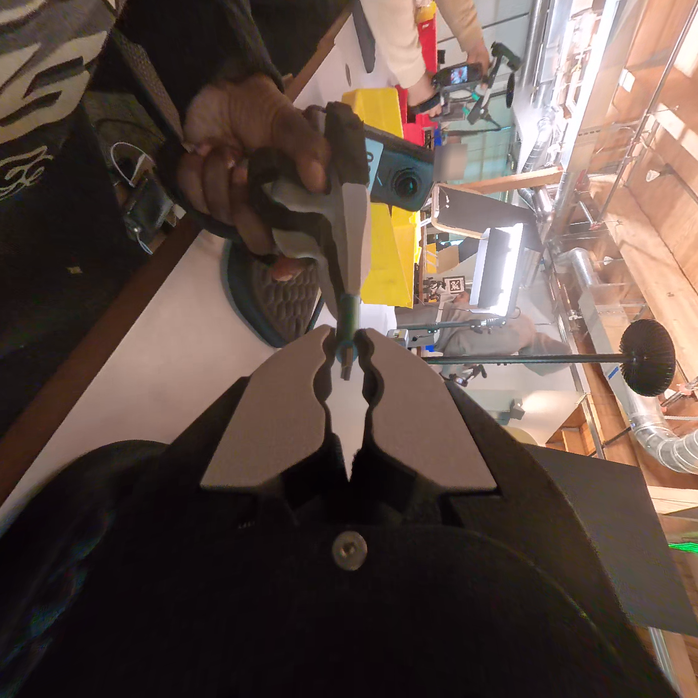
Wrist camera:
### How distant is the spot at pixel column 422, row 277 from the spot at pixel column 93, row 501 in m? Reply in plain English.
Just about 2.78 meters.

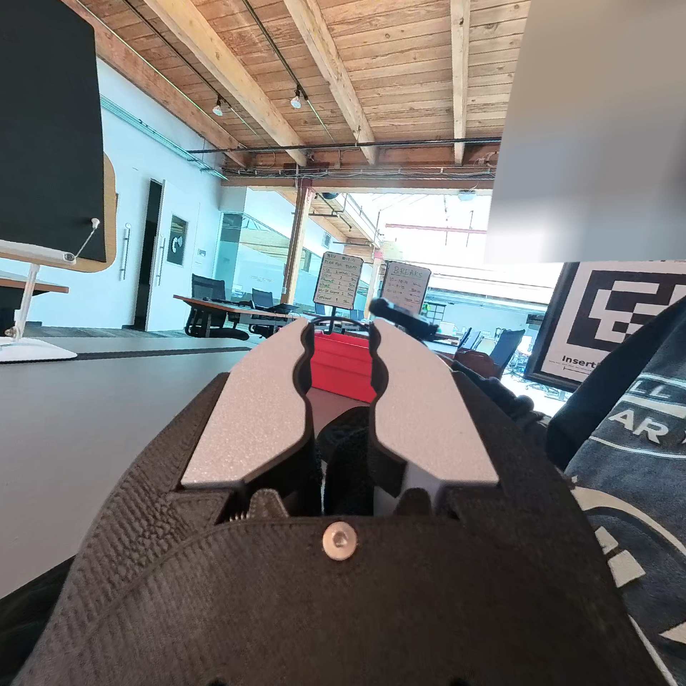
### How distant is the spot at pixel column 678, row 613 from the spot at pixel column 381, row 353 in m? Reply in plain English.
Just about 0.17 meters.

